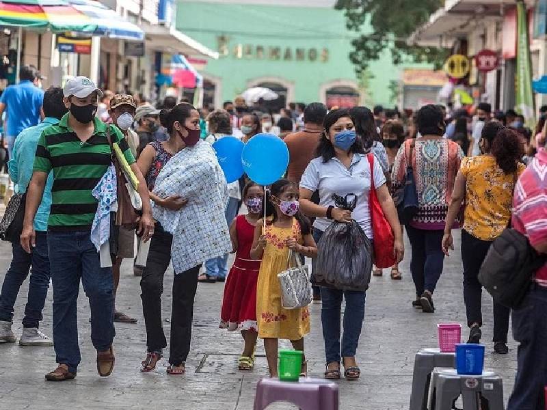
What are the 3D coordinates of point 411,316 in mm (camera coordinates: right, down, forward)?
(1227, 990, 22025)

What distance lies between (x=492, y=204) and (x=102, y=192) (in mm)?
4260

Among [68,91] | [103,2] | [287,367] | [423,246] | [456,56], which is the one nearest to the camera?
[287,367]

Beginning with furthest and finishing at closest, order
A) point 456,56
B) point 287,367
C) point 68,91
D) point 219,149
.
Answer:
point 456,56, point 219,149, point 68,91, point 287,367

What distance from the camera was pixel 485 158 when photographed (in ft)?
61.5

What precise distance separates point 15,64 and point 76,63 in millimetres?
17702

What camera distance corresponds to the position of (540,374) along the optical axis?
448 inches

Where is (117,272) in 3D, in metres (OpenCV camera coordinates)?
(-1.28, 0.56, 20.21)

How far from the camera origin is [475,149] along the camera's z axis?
41.9 meters

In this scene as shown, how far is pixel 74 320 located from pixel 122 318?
4557mm

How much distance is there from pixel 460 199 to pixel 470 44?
61.4m

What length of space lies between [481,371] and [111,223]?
395cm

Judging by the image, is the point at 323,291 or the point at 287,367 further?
the point at 323,291

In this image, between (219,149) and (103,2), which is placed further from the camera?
(103,2)

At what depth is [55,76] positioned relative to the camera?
38.6 m

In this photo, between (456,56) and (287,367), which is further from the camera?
(456,56)

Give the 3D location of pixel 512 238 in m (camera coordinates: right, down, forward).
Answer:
(1.09, 0.15, 11.32)

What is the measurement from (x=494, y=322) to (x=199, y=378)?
11.4 ft

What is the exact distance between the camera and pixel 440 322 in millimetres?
21349

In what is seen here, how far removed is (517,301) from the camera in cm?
1140

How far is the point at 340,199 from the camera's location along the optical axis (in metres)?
16.5

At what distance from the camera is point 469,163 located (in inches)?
742

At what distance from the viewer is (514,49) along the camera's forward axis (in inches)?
2242
